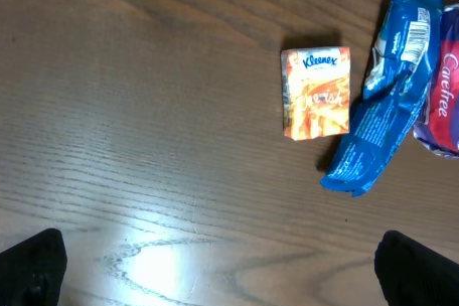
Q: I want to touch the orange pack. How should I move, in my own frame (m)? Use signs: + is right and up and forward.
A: +0.077, +0.004, +0.185
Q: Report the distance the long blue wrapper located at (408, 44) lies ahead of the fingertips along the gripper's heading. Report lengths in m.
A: 0.203
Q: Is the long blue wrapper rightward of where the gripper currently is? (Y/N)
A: Y
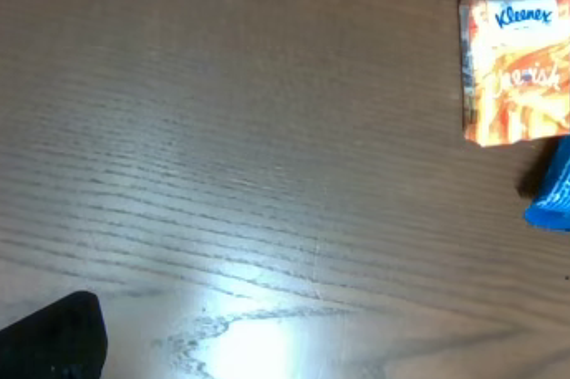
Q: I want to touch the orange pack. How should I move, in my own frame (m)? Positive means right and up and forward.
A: +0.077, +0.004, +0.185
